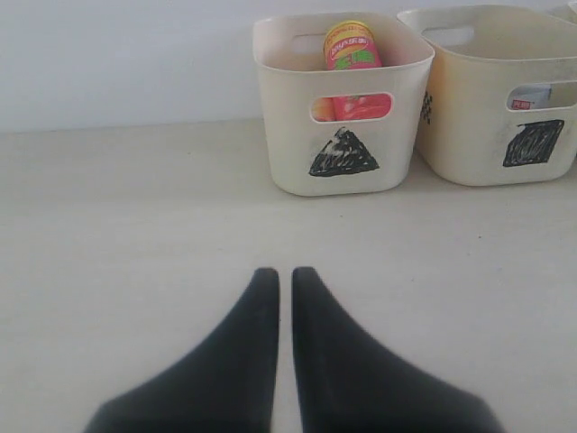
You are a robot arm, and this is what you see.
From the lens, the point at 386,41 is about 58 centimeters away.
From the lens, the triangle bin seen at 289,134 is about 44 centimeters away.
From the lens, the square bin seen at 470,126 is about 45 centimeters away.
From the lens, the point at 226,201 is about 49 centimeters away.
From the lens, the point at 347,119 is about 45 centimeters away.
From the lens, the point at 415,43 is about 49 centimeters away.
